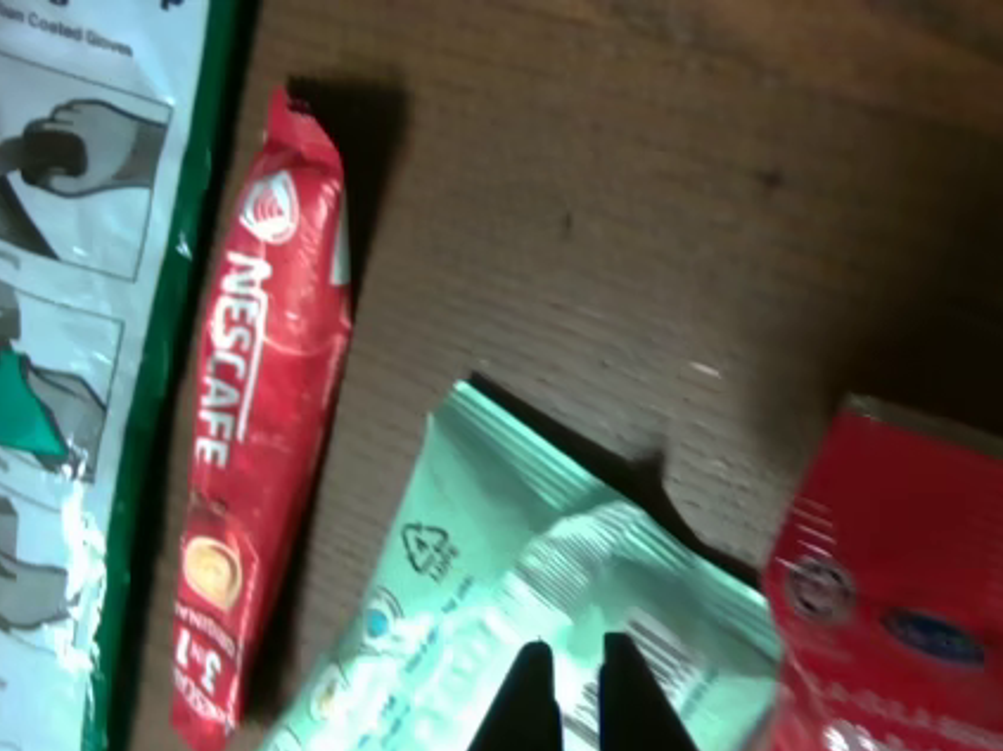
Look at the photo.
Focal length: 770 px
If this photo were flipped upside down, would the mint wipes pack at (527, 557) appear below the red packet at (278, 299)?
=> no
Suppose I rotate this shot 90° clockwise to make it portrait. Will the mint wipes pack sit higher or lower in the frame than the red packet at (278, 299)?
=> lower
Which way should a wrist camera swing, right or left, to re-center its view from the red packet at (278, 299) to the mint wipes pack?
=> right
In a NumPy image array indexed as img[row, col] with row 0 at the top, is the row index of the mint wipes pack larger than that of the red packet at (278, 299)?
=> yes
